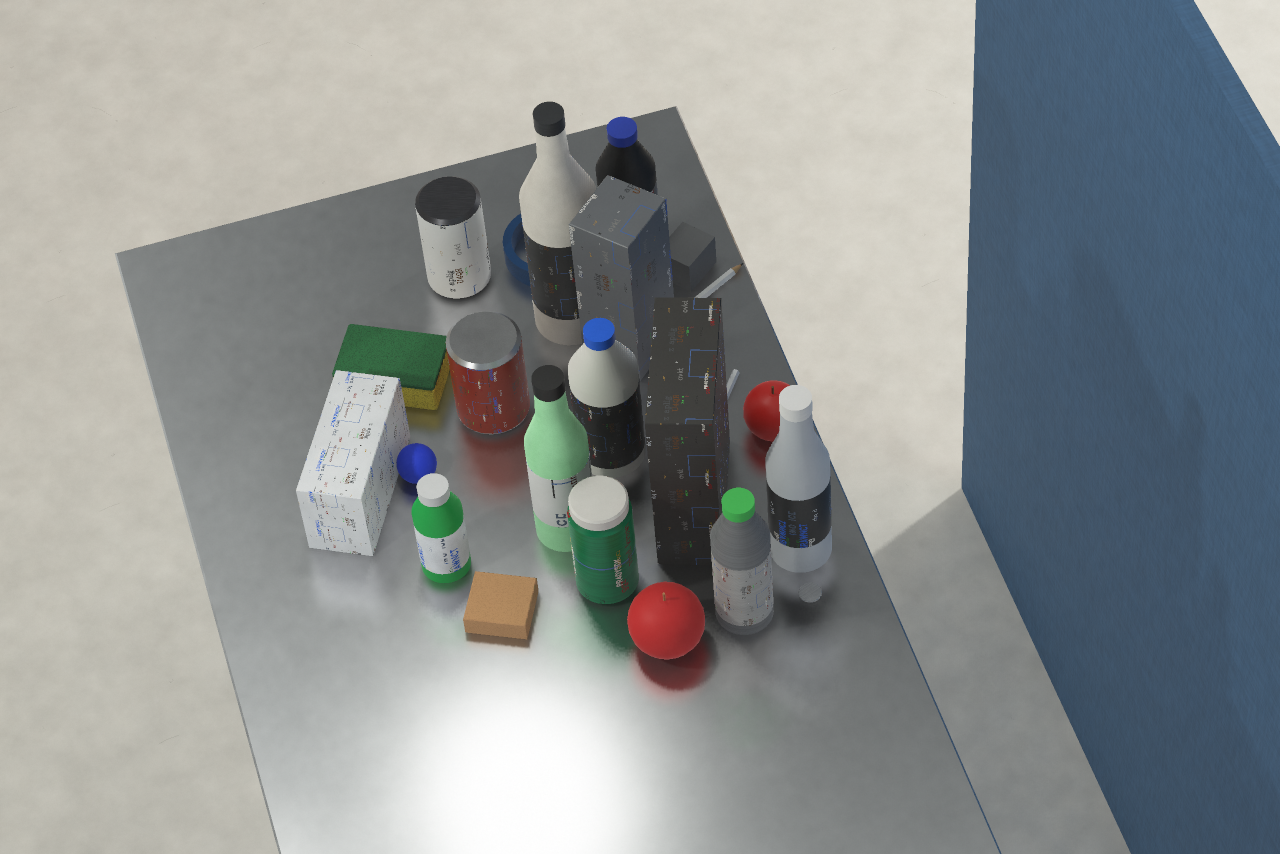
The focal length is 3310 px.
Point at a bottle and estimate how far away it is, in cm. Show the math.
Location: (440, 530)
Edges: (415, 532), (464, 523)
Span in the image = sqrt((464 - 415)^2 + (532 - 523)^2) = 50 px
True span: about 4.6 cm
Depth = focal length * true span / span in the image = 3310 * 4.6 / 50 = 304.5 cm
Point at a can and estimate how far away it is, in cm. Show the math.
Location: (488, 372)
Edges: (478, 312), (498, 433)
Span in the image = sqrt((498 - 478)^2 + (433 - 312)^2) = 123 px
True span: about 12.5 cm
Depth = focal length * true span / span in the image = 3310 * 12.5 / 123 = 336.4 cm
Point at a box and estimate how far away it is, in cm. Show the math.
Location: (622, 262)
Edges: (615, 178), (628, 347)
Span in the image = sqrt((628 - 615)^2 + (347 - 178)^2) = 169 px
True span: about 17.5 cm
Depth = focal length * true span / span in the image = 3310 * 17.5 / 169 = 342.8 cm
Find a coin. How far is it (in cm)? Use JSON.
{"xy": [810, 592], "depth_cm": 314.5}
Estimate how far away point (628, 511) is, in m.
3.074
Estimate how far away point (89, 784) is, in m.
4.070
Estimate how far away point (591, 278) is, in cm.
323.0
